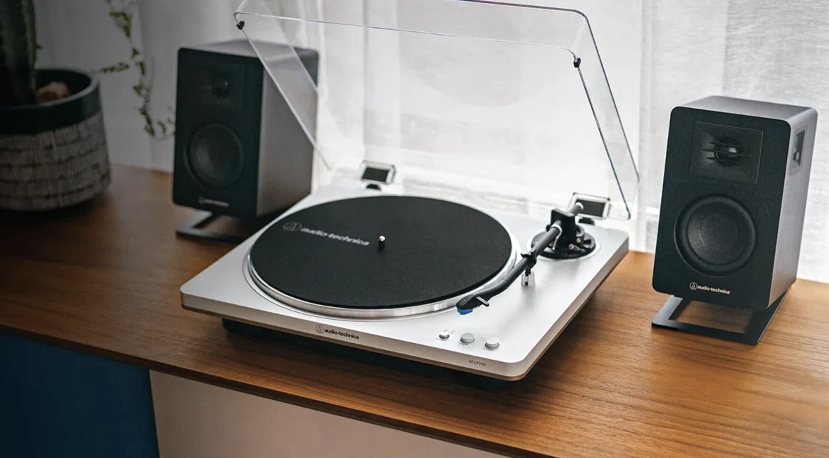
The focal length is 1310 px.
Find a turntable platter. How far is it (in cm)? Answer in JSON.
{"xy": [374, 265], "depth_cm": 146.2}
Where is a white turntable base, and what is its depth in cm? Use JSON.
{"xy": [423, 332], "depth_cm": 134.0}
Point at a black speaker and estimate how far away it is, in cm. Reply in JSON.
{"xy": [733, 202], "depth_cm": 140.3}
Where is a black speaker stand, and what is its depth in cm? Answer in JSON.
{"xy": [730, 335], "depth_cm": 144.1}
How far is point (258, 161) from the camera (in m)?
1.66
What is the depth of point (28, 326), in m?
1.48
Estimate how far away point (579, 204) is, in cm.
154.2
